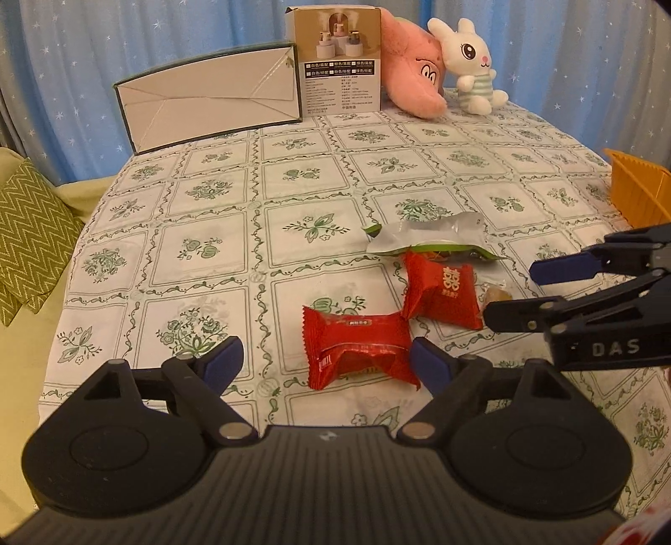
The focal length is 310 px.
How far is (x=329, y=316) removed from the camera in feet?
0.576

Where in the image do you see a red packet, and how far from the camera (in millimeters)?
(356, 348), 154 millimeters

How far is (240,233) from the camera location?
0.261m

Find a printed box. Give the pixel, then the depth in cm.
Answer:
[339,62], 40.2 cm

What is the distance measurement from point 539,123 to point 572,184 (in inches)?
9.73

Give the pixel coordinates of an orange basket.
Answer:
(637, 188)

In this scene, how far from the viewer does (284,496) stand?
0.042 meters

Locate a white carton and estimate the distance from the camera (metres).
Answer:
[209, 101], 0.384 metres

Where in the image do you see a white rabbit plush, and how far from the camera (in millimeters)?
(469, 66), 408 millimeters

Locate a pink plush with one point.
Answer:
(415, 84)

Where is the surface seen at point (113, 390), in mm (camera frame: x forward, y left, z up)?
(74, 66, -38)

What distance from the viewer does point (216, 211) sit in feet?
0.928

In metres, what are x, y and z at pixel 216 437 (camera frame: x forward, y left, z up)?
(0.057, 0.024, -0.037)

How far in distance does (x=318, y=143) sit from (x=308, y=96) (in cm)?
11.9

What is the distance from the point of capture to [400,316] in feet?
0.566

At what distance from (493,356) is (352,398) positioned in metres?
0.094

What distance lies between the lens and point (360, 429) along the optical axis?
6.1 centimetres

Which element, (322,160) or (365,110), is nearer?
(322,160)

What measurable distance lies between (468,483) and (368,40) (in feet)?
1.674

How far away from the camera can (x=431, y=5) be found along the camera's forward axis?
1.609 feet

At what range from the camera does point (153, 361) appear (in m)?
0.177

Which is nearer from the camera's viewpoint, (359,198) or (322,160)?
(359,198)

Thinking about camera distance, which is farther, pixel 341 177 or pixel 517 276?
pixel 341 177
